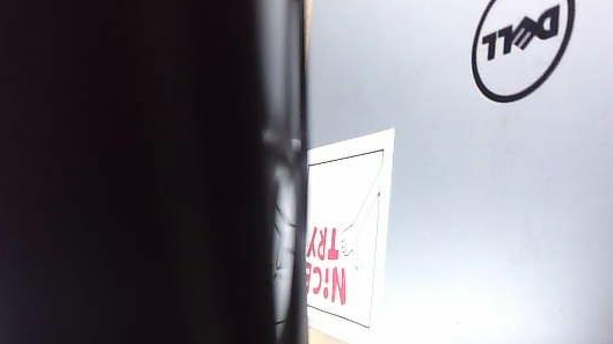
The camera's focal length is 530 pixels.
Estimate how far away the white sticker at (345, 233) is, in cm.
25.2
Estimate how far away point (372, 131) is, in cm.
23.4
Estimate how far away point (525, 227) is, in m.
0.153
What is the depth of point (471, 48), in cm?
17.9
